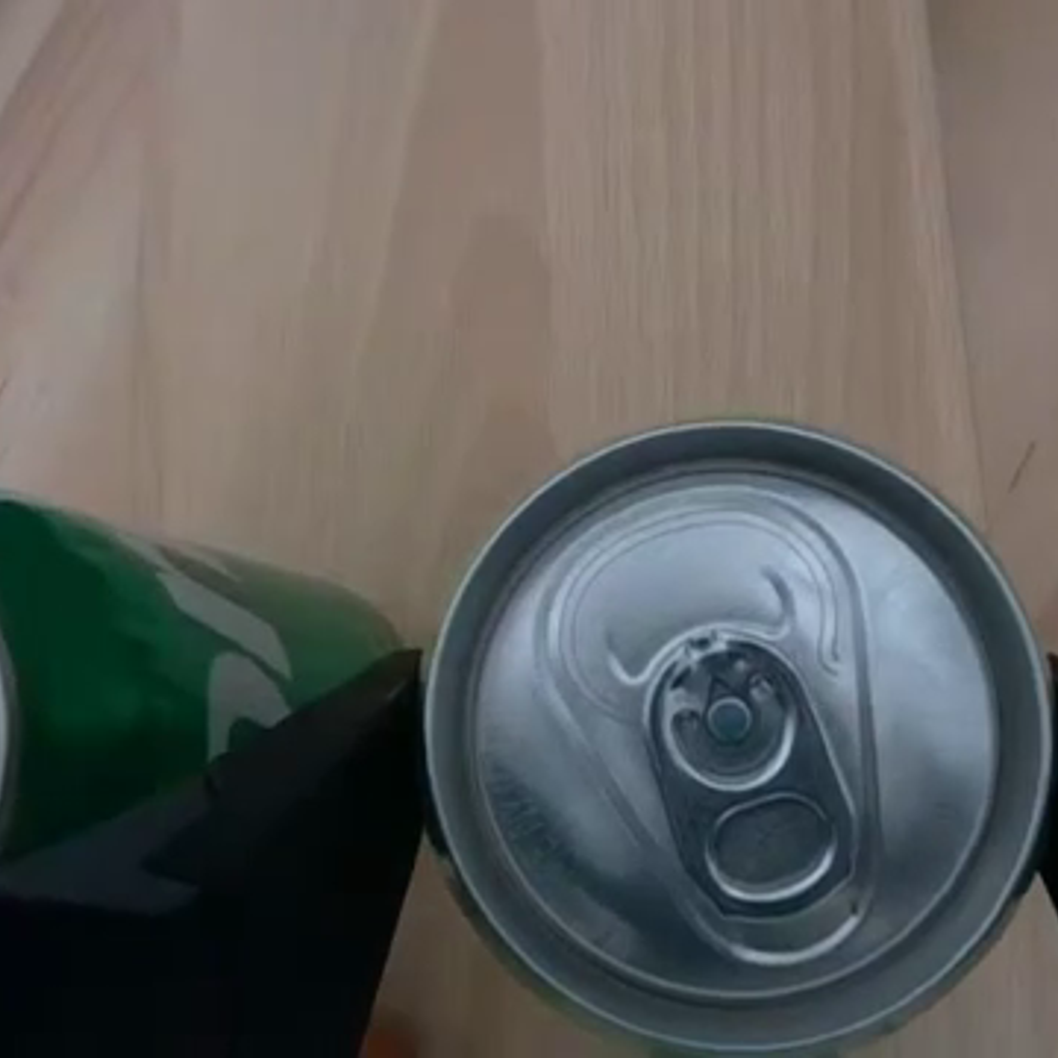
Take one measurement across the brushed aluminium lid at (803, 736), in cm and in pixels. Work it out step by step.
Physical size ≈ 5.8 cm
Edges: (430, 736), (1047, 736)
Apparent size = 1047 - 430 = 617 px
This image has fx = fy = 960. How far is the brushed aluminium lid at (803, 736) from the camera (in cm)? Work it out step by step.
Depth = focal length · physical size / apparent size = 960 · 5.8 / 617 = 9.0 cm
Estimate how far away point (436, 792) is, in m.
0.090
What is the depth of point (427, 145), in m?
0.239
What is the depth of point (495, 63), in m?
0.239
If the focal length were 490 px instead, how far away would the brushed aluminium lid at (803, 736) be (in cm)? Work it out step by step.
Depth = focal length · physical size / apparent size = 490 · 5.8 / 617 = 4.6 cm
